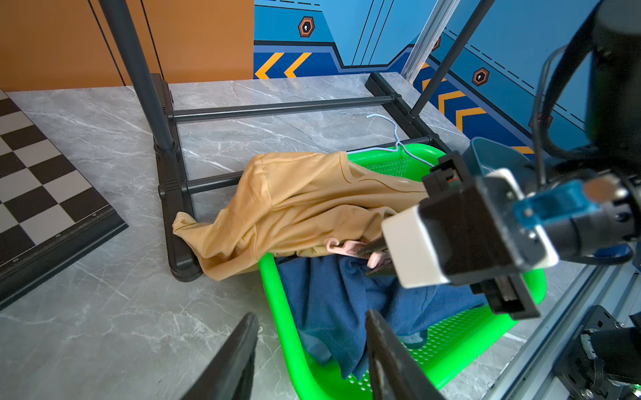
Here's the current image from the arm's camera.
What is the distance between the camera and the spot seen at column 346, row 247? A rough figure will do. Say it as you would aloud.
Twenty-one centimetres
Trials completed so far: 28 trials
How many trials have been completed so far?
A total of 28 trials have been completed so far.
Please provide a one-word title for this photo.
Laundry
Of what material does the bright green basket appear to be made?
The bright green basket appears to be made of plastic.
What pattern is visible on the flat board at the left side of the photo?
The board displays a checkered pattern of dark and light squares.
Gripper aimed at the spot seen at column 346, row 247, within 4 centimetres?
Nope
